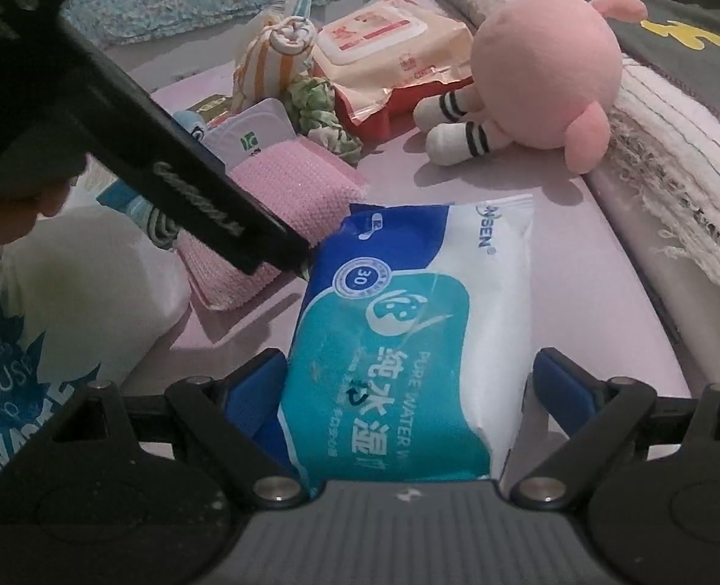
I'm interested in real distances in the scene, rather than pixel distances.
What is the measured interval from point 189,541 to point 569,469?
2.19 inches

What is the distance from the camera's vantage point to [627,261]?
0.19 m

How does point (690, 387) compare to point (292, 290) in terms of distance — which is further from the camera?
point (292, 290)

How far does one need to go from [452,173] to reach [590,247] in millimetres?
97

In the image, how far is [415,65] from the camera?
0.29 m

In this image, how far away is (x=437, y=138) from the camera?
25.0cm

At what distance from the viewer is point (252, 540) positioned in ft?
0.17

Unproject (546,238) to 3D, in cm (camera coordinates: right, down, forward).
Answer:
(9.4, -2.7, 21.2)

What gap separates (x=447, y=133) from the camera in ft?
0.81

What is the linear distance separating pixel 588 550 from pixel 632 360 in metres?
0.14

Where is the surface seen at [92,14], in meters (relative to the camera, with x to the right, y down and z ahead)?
(-1.077, -1.032, 1.261)

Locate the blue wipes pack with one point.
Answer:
(409,340)

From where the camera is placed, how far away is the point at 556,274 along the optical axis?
196 mm

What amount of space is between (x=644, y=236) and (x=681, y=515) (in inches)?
7.37

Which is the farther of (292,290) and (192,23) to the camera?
(192,23)

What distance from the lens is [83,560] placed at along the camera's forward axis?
0.04m

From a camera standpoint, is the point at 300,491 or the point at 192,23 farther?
the point at 192,23

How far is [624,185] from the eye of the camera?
21.4 cm
